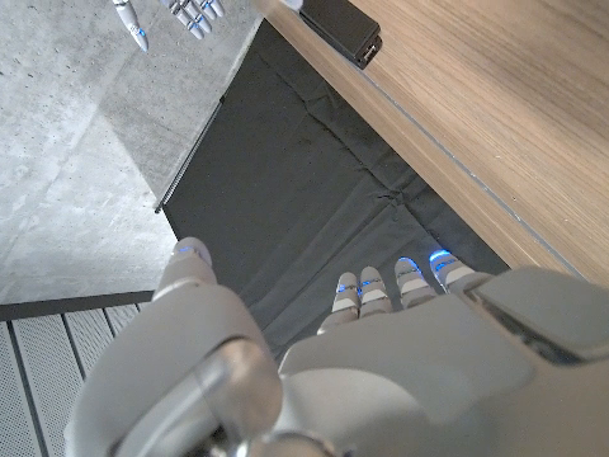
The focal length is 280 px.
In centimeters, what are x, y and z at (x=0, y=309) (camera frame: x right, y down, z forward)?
(-128.4, 31.4, 114.6)

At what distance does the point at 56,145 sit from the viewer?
890 mm

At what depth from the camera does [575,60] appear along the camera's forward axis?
15.8 centimetres

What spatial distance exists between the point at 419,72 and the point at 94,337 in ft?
5.544

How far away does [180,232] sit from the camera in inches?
48.30

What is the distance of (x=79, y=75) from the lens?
80.9 cm

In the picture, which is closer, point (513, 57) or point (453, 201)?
point (513, 57)

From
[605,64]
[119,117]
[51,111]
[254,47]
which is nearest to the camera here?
[605,64]

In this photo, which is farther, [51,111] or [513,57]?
[51,111]

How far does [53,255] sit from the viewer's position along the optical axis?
3.795 feet

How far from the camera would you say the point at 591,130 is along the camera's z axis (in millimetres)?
180

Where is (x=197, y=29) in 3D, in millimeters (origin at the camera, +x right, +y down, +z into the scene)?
(-190, -322, 510)

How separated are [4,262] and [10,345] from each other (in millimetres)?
325

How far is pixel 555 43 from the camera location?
0.161 meters

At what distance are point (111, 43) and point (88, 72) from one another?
10.3 centimetres

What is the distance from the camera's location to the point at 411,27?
0.869 ft

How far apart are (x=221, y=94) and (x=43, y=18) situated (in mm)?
541

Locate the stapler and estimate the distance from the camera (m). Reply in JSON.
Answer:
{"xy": [343, 26], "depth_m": 0.332}
